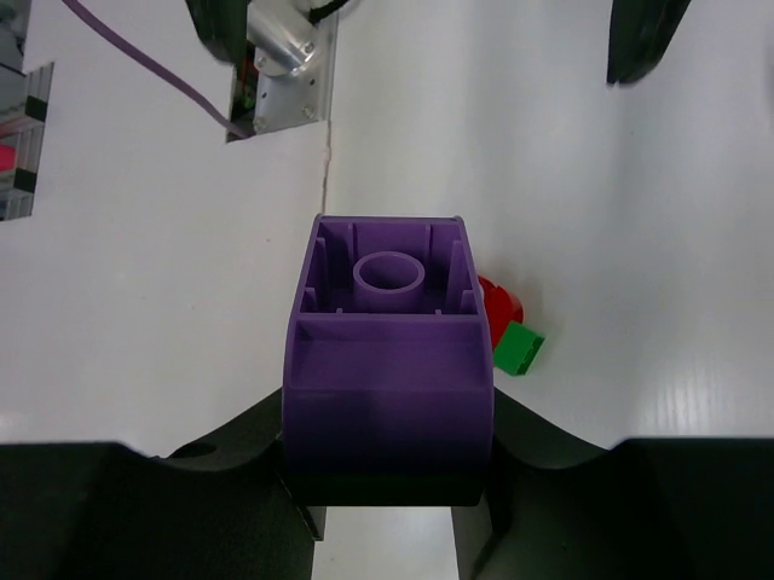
> In the real world, how wide is the purple plastic toy brick near (388, 383)?
About 1.3 in
> What does the long green lego brick near (517, 349) measure across?
About 1.0 in
> In terms of depth, which comes first from the camera: the long green lego brick near (517, 349) or the purple plastic toy brick near (388, 383)?
The purple plastic toy brick
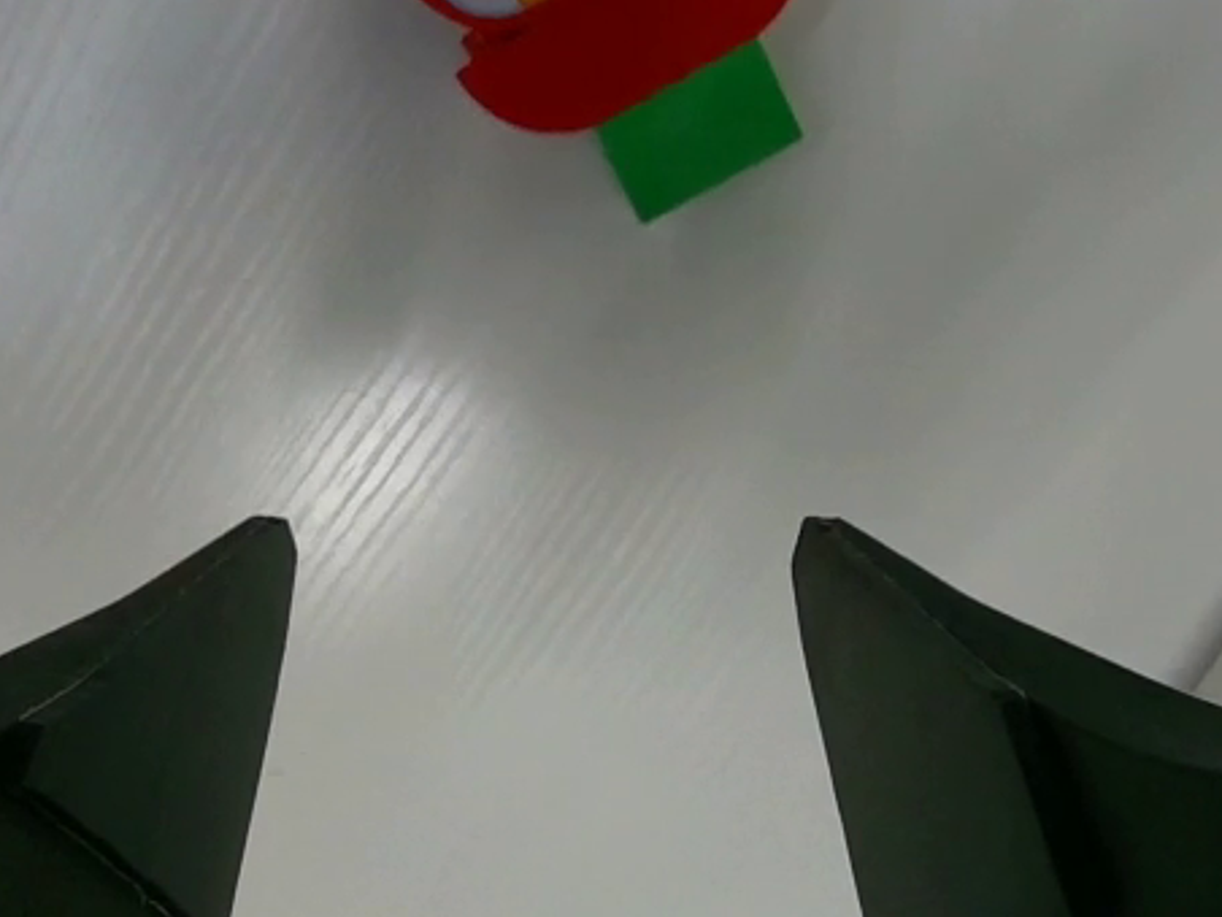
> In the real world, how wide is the small green brick?
About 0.7 in
